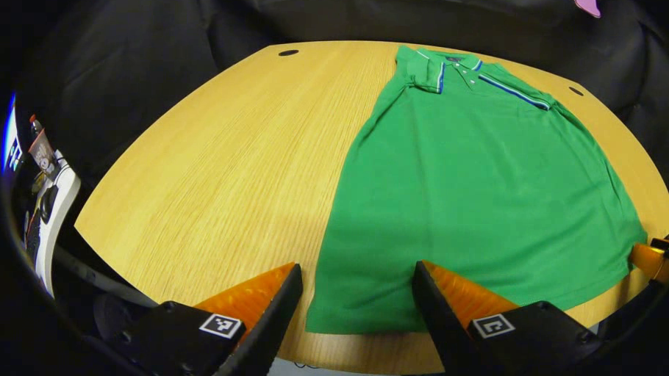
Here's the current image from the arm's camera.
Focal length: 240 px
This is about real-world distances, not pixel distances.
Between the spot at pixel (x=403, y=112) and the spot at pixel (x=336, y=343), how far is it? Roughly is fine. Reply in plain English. Around 0.27 m, point to point.
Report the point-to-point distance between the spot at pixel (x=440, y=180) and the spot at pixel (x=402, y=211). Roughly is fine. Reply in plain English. Looks like 0.05 m.
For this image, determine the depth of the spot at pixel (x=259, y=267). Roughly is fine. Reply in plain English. 0.16 m or so.
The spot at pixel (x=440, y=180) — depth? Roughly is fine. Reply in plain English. 0.19 m from the camera.
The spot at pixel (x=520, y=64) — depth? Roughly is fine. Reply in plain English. Roughly 0.47 m.
